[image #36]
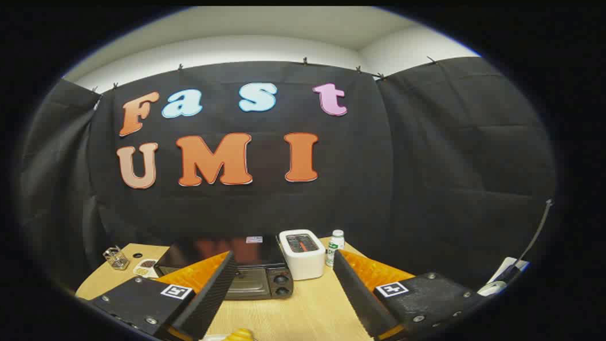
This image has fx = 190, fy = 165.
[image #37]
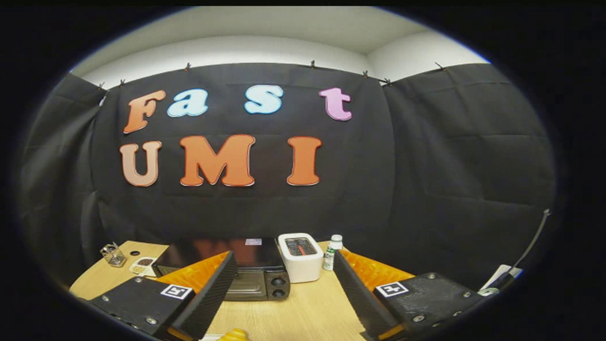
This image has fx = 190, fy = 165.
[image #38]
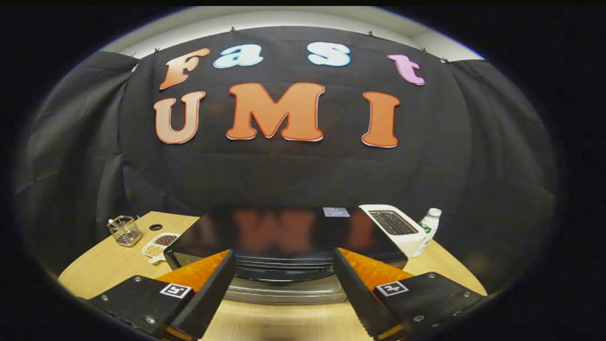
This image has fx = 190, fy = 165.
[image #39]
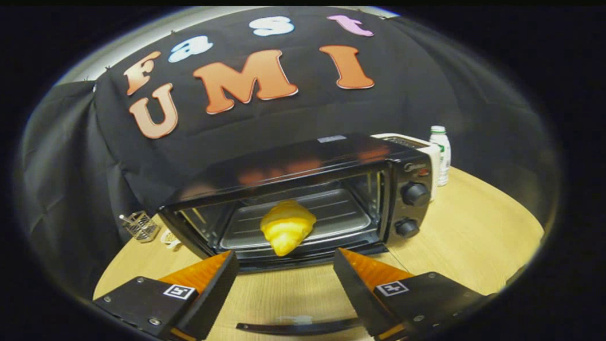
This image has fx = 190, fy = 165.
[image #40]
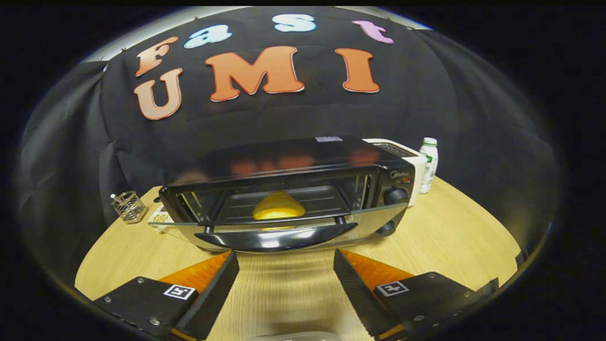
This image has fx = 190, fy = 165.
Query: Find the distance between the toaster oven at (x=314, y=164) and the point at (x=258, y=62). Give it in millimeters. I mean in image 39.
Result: About 710 millimeters, straight-line.
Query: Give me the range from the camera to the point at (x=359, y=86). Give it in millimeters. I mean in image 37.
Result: Roughly 1135 millimeters.
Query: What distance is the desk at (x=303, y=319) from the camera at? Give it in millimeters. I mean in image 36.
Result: Around 353 millimeters.
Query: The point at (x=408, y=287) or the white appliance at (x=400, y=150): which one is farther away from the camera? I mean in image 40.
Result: The white appliance at (x=400, y=150) is farther.
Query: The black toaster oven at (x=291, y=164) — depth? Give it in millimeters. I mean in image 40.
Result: The black toaster oven at (x=291, y=164) sits about 270 millimeters away.
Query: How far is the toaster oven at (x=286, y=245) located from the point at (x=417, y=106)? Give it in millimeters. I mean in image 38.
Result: I get 915 millimeters.
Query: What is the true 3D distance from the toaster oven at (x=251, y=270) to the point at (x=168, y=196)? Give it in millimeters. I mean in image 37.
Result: I get 742 millimeters.
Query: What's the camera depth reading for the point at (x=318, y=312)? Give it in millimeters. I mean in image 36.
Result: It's 388 millimeters away.
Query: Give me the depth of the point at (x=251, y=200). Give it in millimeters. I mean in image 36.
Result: The camera is 929 millimeters from the point at (x=251, y=200).
